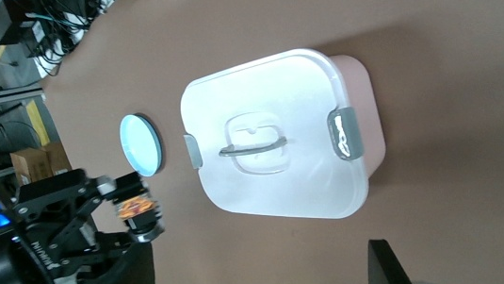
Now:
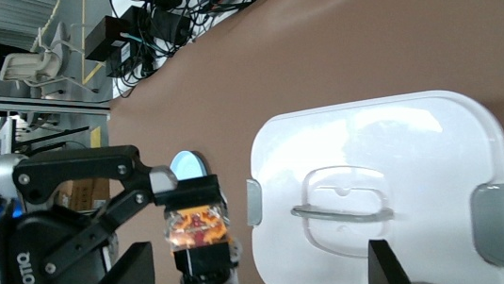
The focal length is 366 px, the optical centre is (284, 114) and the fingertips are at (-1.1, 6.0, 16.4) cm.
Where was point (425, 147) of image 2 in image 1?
[295, 92]
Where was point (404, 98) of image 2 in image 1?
[275, 58]
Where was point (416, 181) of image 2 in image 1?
[295, 115]
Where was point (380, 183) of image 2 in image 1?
[274, 120]
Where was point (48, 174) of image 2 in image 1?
[37, 204]
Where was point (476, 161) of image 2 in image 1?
[326, 96]
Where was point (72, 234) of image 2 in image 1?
[61, 226]
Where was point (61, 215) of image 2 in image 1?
[49, 218]
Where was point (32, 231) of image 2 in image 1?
[36, 231]
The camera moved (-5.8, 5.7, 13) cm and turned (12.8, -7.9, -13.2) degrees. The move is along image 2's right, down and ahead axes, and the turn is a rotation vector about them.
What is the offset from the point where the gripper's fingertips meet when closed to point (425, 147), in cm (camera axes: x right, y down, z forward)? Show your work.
In image 1: (295, 92)
Lens distortion: small
Corrected for the turn = (295, 92) rotated by (-12.8, 7.9, 13.2) degrees = (342, 183)
Parallax in x = 342 − 425 = -83 px
Pixels from centre = 342 − 284 = 58 px
Depth = (focal length × move right − pixels from centre × move ahead) ÷ parallax = (366 × (-5.8) − 58 × 13) ÷ (-83) = (-2122.8 − 754) ÷ (-83) = -2876.8 ÷ (-83) = 34.7 cm
Right of the camera = (x − centre x) × depth ÷ focal length = (425 − 284) × 34.7 ÷ 366 = 13.4 cm
Down from the camera = (y − centre y) × depth ÷ focal length = (147 − 114) × 34.7 ÷ 366 = 3.1 cm
Offset = (right, down, depth) − fingertips = (13.4, 3.1, 34.7) − (-1.1, 6.0, 16.4) = (14.5, -2.9, 18.3) cm
Between the fingers? no
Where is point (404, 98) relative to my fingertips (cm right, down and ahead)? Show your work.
In image 1: (275, 58)
Lens distortion: small
Corrected for the turn = (275, 58) rotated by (-12.8, 7.9, 13.2) degrees = (329, 145)
Parallax in x = 329 − 404 = -75 px
Pixels from centre = 329 − 284 = 45 px
Depth = (focal length × move right − pixels from centre × move ahead) ÷ parallax = (366 × (-5.8) − 45 × 13) ÷ (-75) = (-2122.8 − 585) ÷ (-75) = -2707.8 ÷ (-75) = 36.1 cm
Right of the camera = (x − centre x) × depth ÷ focal length = (404 − 284) × 36.1 ÷ 366 = 11.8 cm
Down from the camera = (y − centre y) × depth ÷ focal length = (98 − 114) × 36.1 ÷ 366 = -1.6 cm
Offset = (right, down, depth) − fingertips = (11.8, -1.6, 36.1) − (-1.1, 6.0, 16.4) = (12.9, -7.6, 19.7) cm
Between the fingers? no
